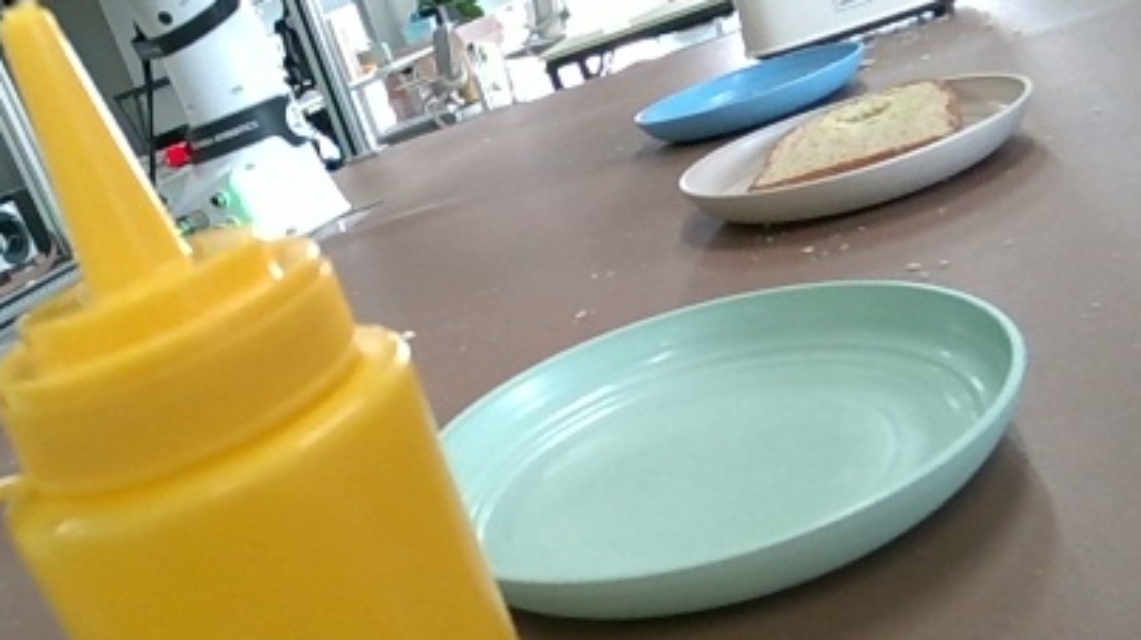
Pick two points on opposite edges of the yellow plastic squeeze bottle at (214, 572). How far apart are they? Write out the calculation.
Real size ≈ 4.2 cm
Edges: (68, 630), (450, 481)
Size in the image = √((450 − 68)² + (630 − 481)²) = 410 px
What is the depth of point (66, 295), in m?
0.11
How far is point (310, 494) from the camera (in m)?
0.10
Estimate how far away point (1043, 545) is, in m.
0.27
